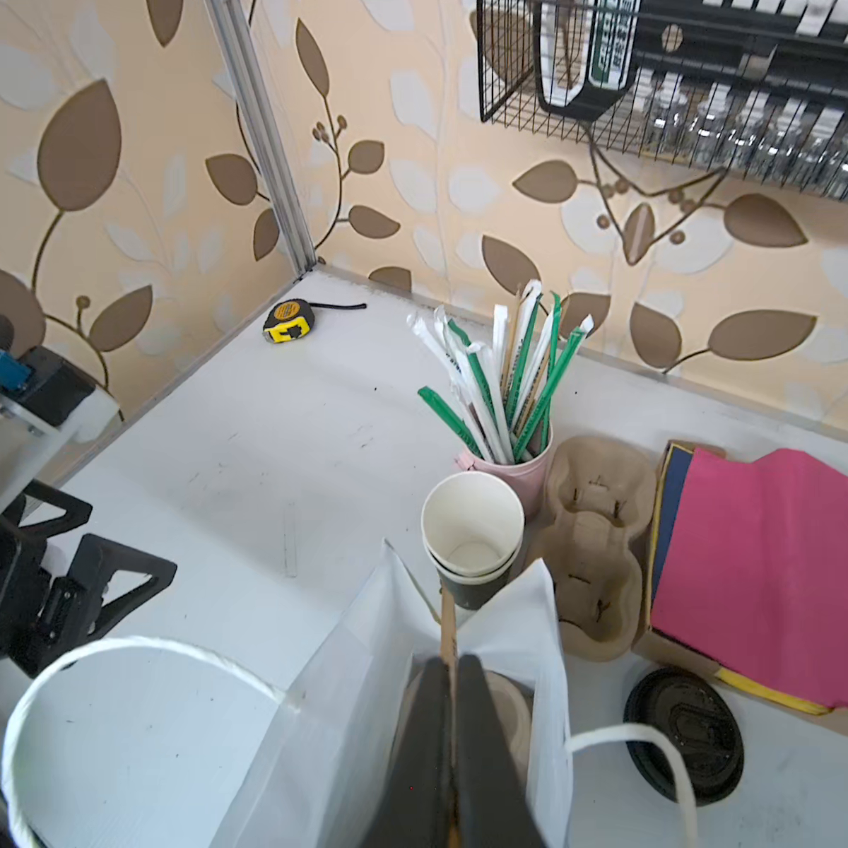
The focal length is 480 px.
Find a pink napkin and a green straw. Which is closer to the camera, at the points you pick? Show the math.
Pink napkin: pixel (769, 598), depth ≈ 41.5 cm
Green straw: pixel (467, 437), depth ≈ 47.3 cm
Comparison: 41.5 < 47.3
Closer to the camera: pink napkin
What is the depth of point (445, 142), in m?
0.62
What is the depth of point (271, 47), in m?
0.67
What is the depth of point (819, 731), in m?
0.40
